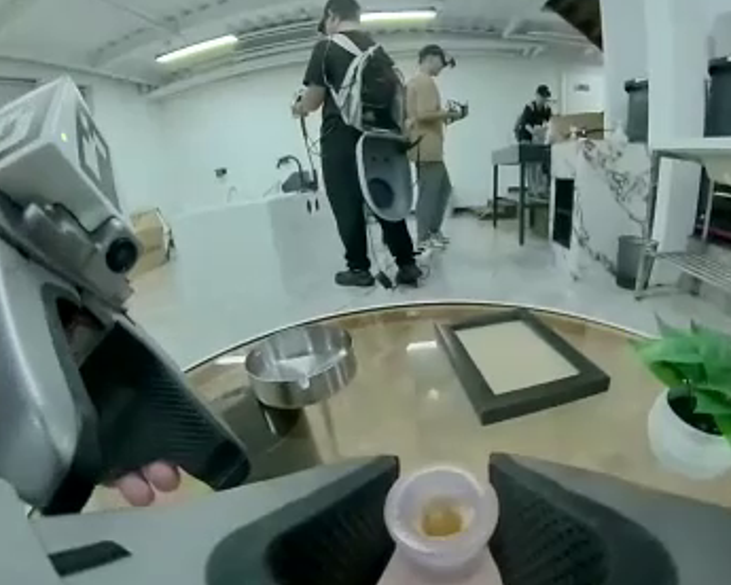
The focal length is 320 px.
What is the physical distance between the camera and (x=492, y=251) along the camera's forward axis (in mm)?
2452

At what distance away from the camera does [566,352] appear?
0.247 m

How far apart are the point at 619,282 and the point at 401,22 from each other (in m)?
4.205

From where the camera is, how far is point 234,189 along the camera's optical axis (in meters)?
5.031

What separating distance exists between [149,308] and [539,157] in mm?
3275

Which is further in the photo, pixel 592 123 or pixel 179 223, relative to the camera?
pixel 592 123

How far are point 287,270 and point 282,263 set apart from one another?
68 mm

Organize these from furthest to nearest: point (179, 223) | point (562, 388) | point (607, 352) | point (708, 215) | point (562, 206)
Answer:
point (179, 223)
point (562, 206)
point (708, 215)
point (607, 352)
point (562, 388)

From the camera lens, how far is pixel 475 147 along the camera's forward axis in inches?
179.11

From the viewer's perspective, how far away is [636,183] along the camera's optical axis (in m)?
1.366

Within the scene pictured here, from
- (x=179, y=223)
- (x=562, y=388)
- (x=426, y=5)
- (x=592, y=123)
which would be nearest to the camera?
(x=562, y=388)

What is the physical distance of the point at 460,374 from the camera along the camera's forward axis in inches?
10.03

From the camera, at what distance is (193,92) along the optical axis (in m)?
4.571

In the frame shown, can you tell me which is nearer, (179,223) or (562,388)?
(562,388)

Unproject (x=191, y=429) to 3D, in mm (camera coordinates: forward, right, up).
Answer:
(149, -89, -66)

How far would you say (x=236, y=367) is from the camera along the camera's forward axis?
0.362 m

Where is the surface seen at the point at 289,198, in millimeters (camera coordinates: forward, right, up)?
(2160, -525, 630)

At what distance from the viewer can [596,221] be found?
4.886 ft

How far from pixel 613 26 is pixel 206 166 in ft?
18.272

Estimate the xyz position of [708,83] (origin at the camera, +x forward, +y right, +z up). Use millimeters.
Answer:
(937, 1799, 1218)

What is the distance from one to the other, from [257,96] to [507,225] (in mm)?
4107

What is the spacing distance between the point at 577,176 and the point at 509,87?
12.515 feet

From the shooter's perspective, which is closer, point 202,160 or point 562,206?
point 562,206
